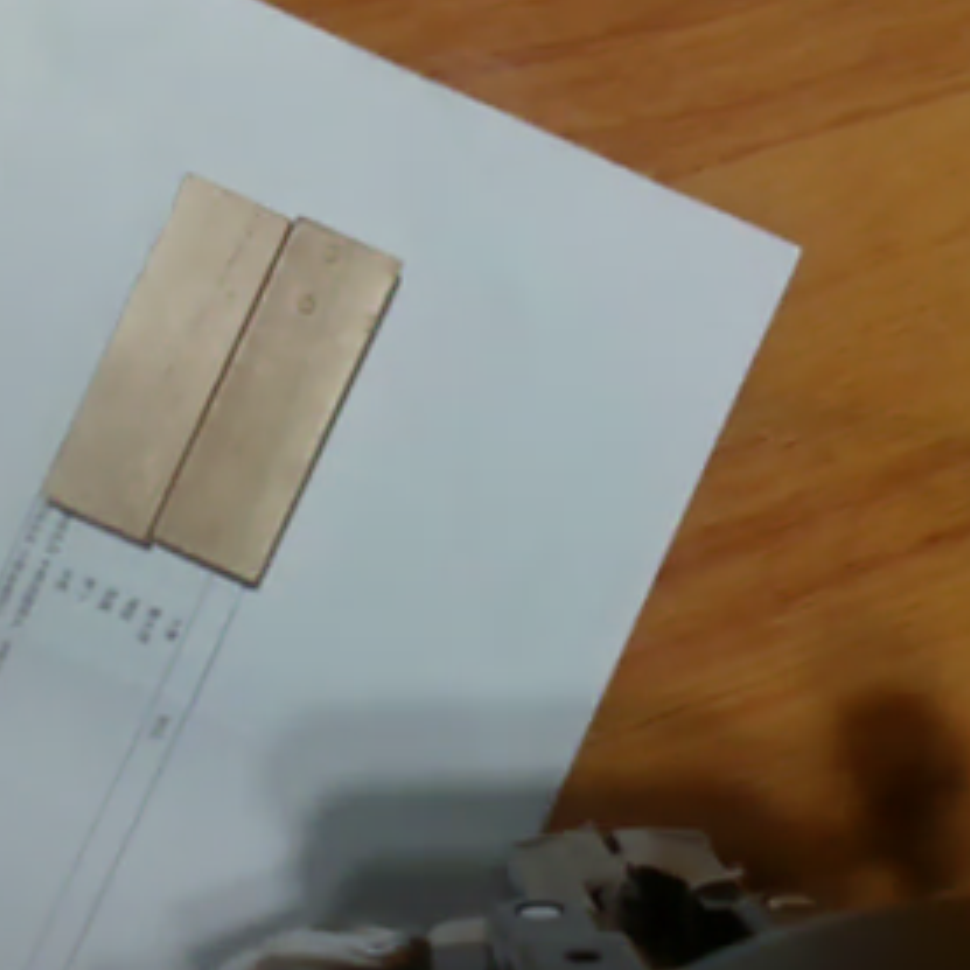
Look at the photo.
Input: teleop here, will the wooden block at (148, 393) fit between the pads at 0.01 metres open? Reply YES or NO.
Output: NO
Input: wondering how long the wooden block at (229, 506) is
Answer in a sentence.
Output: Lengthwise, the wooden block at (229, 506) comes in at around 0.075 metres.
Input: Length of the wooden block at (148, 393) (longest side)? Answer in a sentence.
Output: The true length of the wooden block at (148, 393), not its pixel size, is 0.075 metres.
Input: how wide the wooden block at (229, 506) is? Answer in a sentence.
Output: The width of the wooden block at (229, 506) is 0.024 metres.
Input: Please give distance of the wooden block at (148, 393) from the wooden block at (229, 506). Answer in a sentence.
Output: The straight-line distance between the wooden block at (148, 393) and the wooden block at (229, 506) is 0.029 metres.
